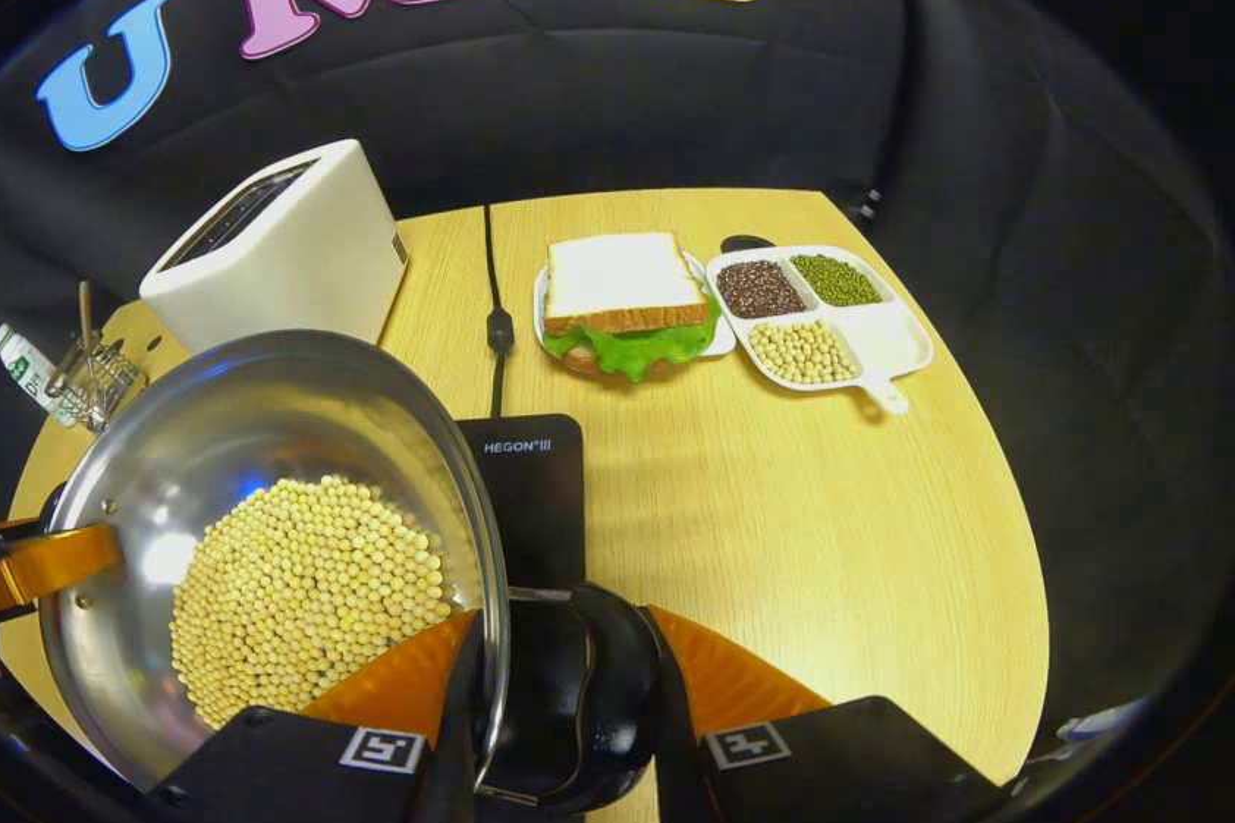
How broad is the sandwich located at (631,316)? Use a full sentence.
Width-wise, the sandwich located at (631,316) comes in at 10.7 cm.

